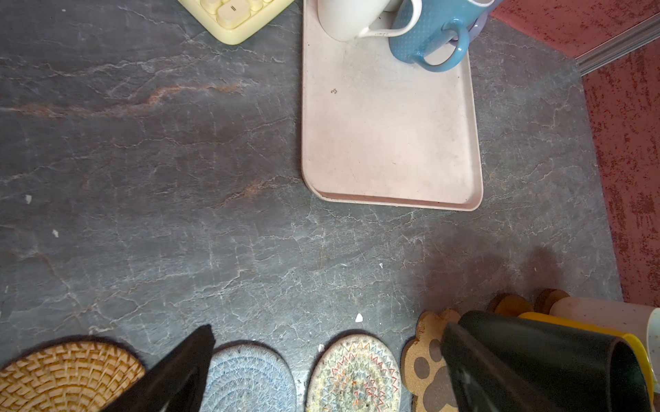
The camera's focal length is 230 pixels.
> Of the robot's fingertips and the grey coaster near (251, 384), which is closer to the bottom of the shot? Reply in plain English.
The grey coaster near (251, 384) is nearer the bottom of the shot than the robot's fingertips.
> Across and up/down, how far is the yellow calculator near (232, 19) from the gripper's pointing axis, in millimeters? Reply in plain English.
The alignment correction needed for the yellow calculator near (232, 19) in the gripper frame is 88 millimeters left and 136 millimeters up.
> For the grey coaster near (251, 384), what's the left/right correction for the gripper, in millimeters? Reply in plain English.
The lateral shift required before the jaws line up with the grey coaster near (251, 384) is 64 millimeters left.
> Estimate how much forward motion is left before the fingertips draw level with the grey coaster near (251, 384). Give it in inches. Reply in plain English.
Projected onto the approach axis, the distance from the fingertips to the grey coaster near (251, 384) comes to 2 inches.
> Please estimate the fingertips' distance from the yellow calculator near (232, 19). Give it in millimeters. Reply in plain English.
The straight-line distance between the gripper tips and the yellow calculator near (232, 19) is 269 millimeters.
